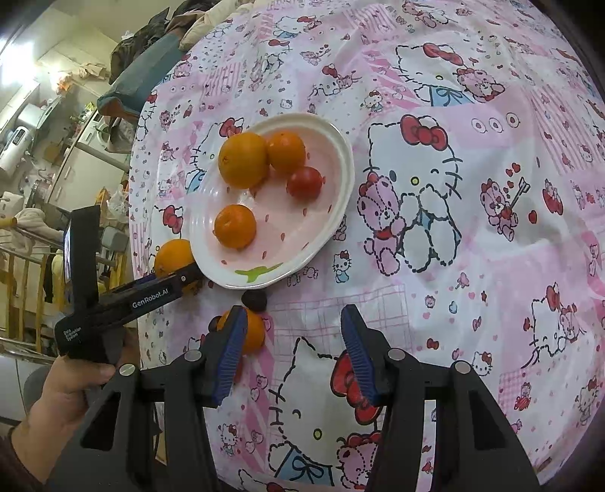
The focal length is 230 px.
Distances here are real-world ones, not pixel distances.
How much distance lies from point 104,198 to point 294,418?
221.4cm

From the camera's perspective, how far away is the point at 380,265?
0.166 metres

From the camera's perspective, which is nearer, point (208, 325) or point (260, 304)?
point (260, 304)

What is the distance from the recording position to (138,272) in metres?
0.383

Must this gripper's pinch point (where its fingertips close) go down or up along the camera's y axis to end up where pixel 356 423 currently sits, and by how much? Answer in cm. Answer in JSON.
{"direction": "down", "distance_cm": 8.5}

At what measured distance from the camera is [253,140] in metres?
0.219

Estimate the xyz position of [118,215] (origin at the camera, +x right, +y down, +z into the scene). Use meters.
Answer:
(-1.458, -0.309, 1.532)

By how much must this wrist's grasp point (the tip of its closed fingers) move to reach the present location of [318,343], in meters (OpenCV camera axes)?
(0.019, 0.035, 0.044)

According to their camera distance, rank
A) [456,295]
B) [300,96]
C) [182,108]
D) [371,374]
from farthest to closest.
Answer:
[182,108]
[300,96]
[456,295]
[371,374]

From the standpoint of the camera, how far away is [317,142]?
215 millimetres

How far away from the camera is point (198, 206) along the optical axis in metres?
0.269

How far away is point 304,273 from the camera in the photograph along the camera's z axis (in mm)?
195

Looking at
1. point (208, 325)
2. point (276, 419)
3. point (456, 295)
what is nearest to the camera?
point (456, 295)

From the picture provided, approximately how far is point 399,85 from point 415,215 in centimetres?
15.7

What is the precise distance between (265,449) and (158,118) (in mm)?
571

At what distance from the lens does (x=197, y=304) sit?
248mm

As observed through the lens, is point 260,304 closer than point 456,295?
No

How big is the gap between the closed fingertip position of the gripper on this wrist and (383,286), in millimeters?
73

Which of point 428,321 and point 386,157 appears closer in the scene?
point 428,321

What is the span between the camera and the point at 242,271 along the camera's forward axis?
0.217 meters

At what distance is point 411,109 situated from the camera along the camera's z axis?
16.8 cm

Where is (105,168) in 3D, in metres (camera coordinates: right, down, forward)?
(-2.056, -0.914, 1.812)

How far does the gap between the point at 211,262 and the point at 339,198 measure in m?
0.144

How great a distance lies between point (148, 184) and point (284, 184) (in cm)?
32.6

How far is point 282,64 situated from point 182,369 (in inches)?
15.18

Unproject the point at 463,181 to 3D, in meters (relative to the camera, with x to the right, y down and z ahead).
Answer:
(0.133, -0.056, 0.141)

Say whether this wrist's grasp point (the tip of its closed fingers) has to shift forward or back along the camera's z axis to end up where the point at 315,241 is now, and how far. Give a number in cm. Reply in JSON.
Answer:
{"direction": "forward", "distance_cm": 5.0}
